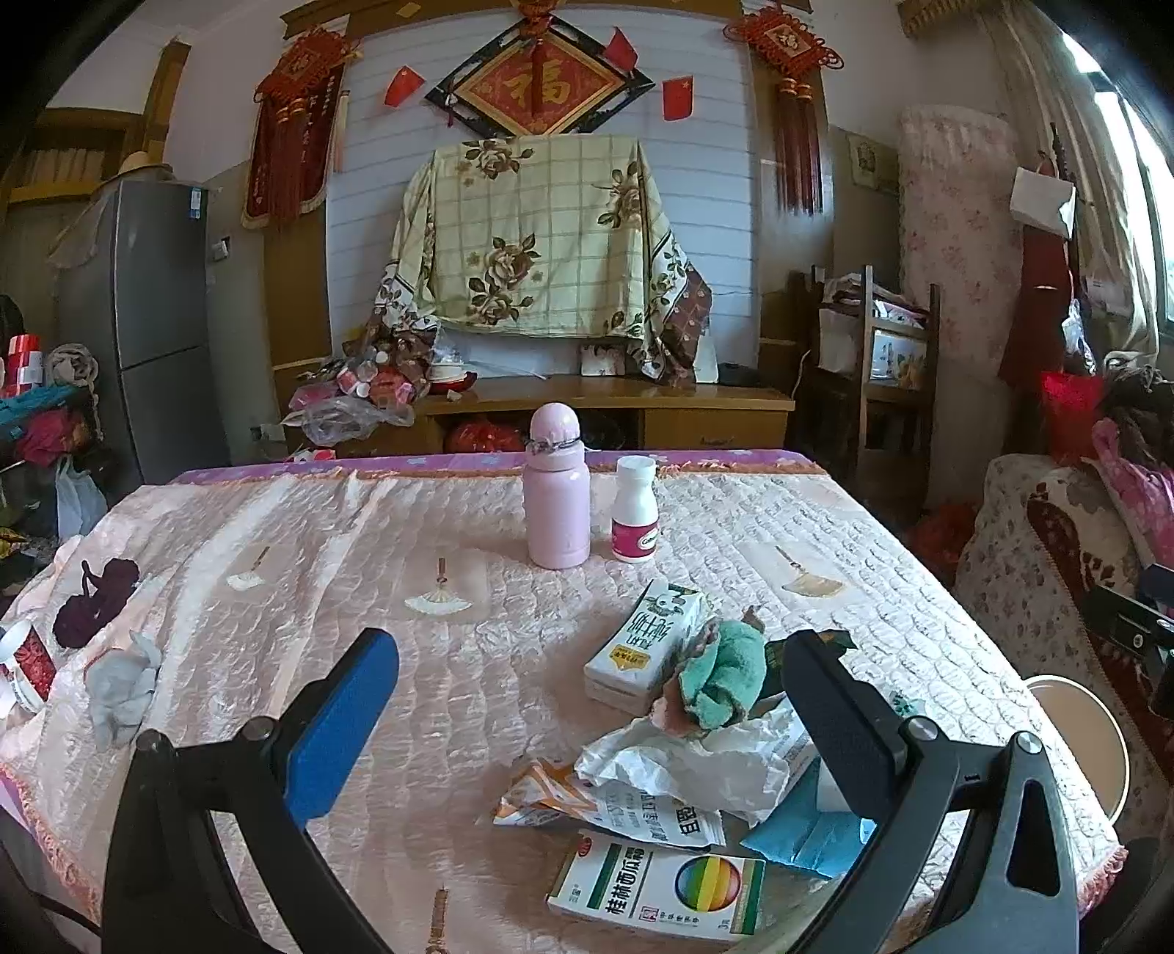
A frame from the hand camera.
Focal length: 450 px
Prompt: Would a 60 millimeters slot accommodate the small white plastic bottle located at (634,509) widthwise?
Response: yes

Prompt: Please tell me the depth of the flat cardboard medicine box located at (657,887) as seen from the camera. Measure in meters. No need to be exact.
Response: 0.16 meters

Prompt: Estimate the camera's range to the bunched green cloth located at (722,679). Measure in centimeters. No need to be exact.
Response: 27 centimeters

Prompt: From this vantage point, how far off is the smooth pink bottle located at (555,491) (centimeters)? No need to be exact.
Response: 43 centimeters

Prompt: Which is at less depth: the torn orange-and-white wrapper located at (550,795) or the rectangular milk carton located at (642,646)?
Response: the torn orange-and-white wrapper

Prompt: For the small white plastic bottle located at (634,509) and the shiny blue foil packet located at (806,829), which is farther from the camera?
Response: the small white plastic bottle

